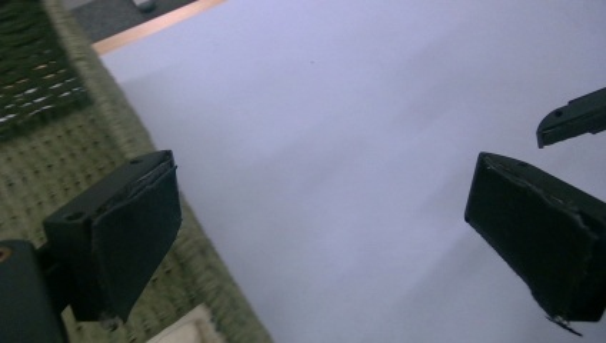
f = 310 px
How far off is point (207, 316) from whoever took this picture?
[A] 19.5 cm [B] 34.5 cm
[A] 19.5 cm

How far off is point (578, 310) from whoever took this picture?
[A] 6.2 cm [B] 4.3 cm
[A] 6.2 cm

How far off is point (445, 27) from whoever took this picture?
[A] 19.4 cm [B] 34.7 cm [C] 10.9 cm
[B] 34.7 cm

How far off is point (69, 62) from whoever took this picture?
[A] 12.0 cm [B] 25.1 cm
[B] 25.1 cm

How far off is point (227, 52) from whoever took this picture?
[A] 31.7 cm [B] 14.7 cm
[A] 31.7 cm

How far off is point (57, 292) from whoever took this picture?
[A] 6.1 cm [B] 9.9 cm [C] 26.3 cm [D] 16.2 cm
[A] 6.1 cm

